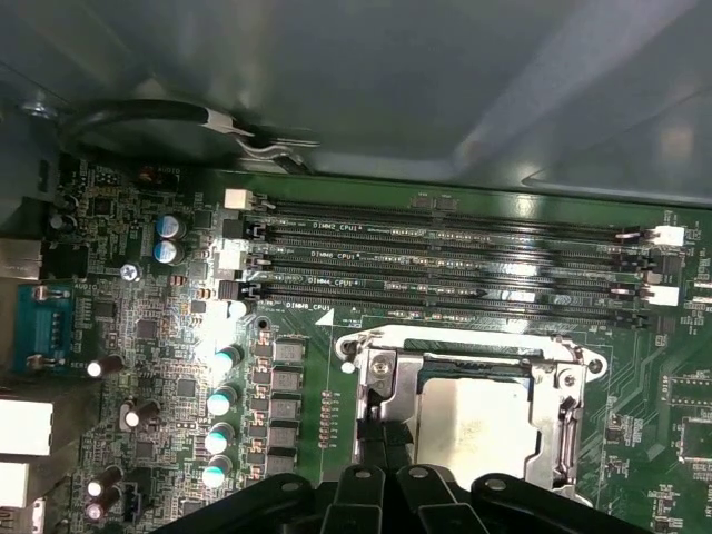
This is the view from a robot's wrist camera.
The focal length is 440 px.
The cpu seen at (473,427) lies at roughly 6.3 in from the camera.
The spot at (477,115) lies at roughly 4.2 in from the camera.
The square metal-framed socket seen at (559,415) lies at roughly 6.4 in from the camera.
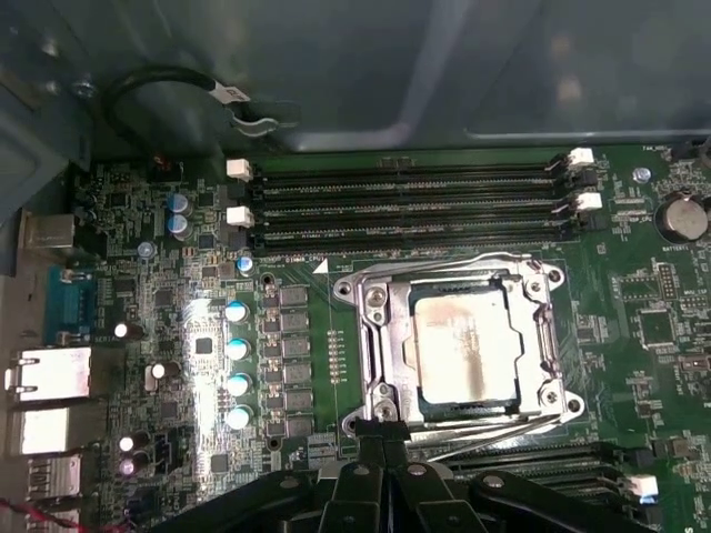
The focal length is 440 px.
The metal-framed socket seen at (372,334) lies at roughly 7.2 in from the camera.
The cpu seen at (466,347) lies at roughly 7.2 in from the camera.
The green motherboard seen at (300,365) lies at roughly 6.9 in from the camera.
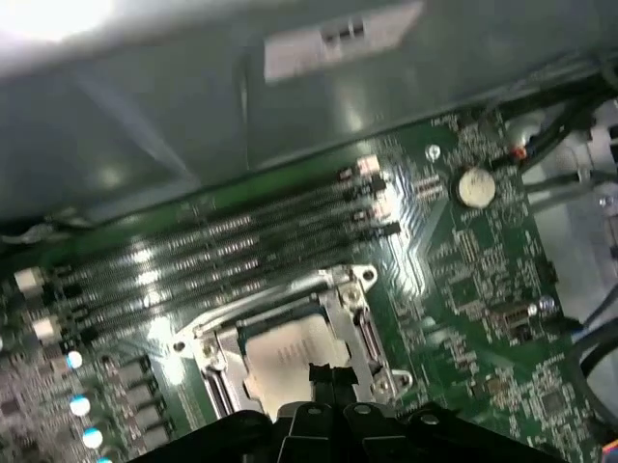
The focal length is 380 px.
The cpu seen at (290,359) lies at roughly 6.9 in from the camera.
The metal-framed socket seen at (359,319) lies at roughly 7.2 in from the camera.
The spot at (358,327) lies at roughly 7.2 in from the camera.
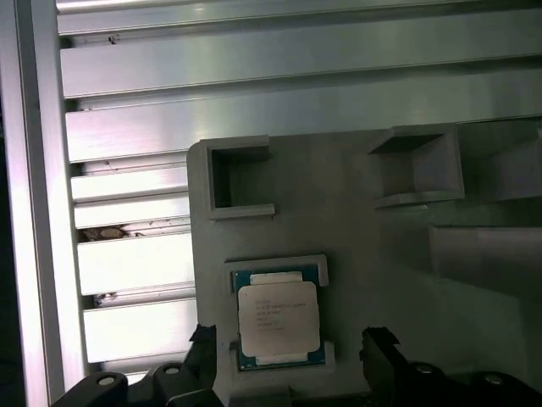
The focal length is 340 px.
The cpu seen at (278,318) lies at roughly 7.1 in from the camera.
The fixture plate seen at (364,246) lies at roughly 7.8 in from the camera.
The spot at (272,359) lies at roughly 7.2 in from the camera.
